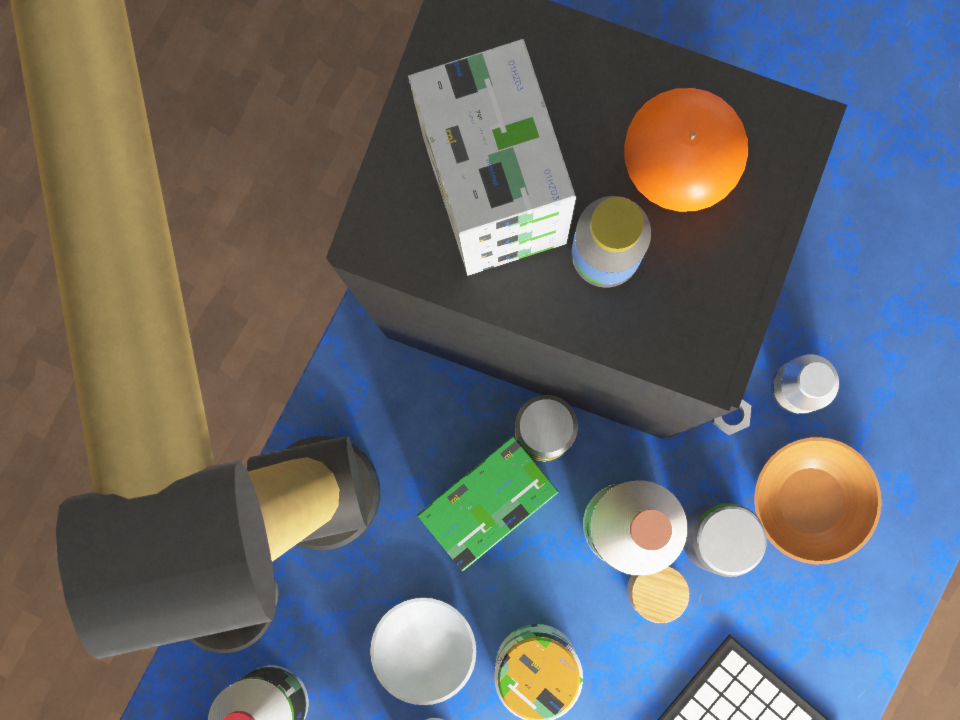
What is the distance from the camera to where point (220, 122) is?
2.386 meters

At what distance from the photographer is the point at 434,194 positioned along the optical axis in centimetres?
106.9

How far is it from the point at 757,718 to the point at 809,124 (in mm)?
633

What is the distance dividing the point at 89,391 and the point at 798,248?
34.92 inches

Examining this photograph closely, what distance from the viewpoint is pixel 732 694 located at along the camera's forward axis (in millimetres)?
1486

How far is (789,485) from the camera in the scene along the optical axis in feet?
4.967

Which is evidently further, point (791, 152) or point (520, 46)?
point (791, 152)

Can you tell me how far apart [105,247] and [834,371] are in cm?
80.6

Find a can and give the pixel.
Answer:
[546,427]

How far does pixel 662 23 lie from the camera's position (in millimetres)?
1557

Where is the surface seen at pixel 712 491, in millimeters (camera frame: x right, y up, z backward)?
(213, -121, -1519)

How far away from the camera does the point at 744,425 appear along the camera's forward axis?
150.6cm

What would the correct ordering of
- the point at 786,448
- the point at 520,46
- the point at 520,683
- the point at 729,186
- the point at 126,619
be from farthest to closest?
the point at 786,448 > the point at 520,683 > the point at 729,186 > the point at 520,46 > the point at 126,619

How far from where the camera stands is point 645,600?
1449 millimetres

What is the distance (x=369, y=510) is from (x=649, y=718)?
12.47 inches

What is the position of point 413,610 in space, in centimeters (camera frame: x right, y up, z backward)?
(-6.0, -22.7, -150.1)

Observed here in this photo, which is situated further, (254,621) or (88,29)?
(88,29)

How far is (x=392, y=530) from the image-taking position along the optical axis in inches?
59.91
